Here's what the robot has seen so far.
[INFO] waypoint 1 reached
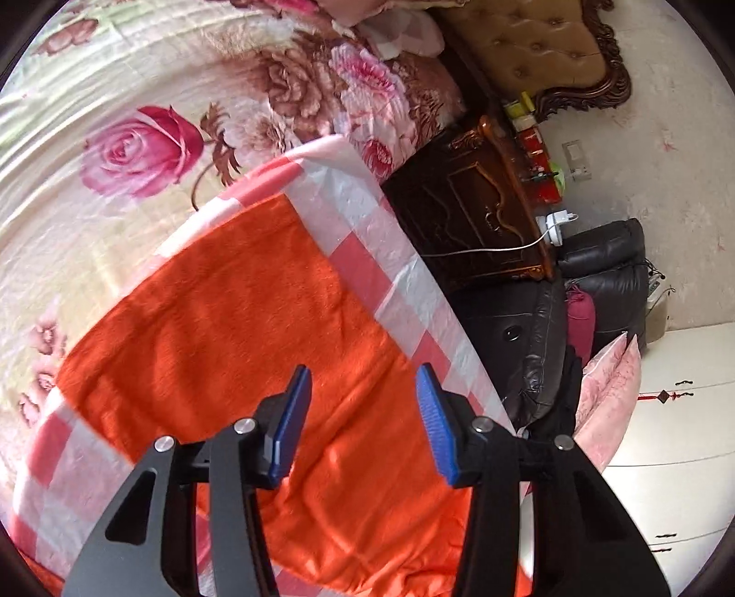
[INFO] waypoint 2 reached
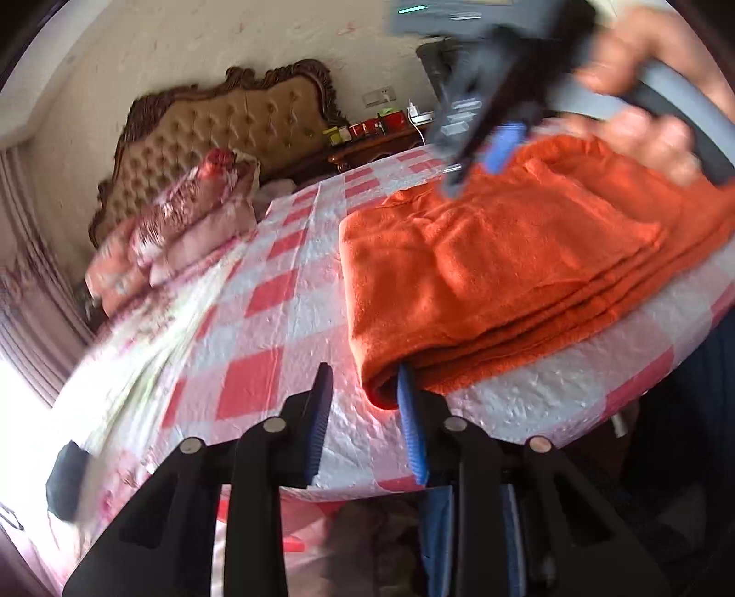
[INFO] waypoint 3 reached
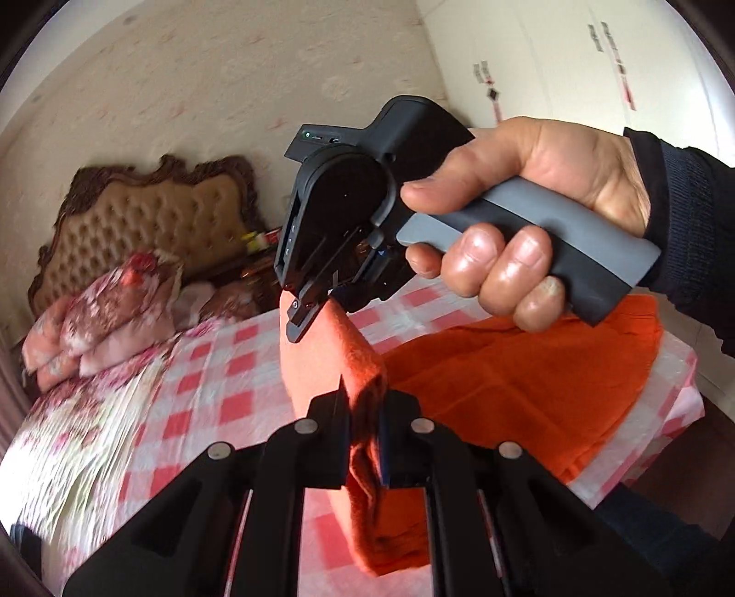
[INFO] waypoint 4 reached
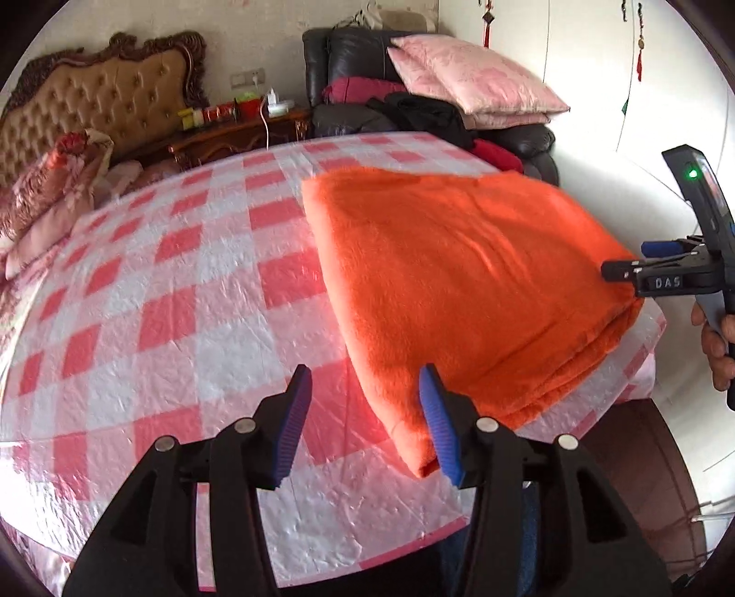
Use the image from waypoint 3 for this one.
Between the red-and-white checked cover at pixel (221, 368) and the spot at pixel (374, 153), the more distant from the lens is the red-and-white checked cover at pixel (221, 368).
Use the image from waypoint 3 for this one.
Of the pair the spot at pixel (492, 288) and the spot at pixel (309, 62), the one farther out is the spot at pixel (309, 62).
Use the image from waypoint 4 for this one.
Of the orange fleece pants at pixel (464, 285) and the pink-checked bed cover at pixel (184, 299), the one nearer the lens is the orange fleece pants.
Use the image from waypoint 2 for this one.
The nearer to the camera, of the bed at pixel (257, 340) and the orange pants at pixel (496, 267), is the orange pants.
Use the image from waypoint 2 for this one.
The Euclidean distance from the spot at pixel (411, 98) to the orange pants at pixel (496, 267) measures 158.1 cm.
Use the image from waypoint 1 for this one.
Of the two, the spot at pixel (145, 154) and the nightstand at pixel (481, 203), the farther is the nightstand at pixel (481, 203).
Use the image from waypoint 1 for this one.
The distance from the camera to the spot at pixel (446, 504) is 28.0 cm.
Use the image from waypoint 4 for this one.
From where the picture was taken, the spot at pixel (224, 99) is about 100.2 cm away.
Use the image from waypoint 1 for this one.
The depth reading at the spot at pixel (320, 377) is 18.8 cm.
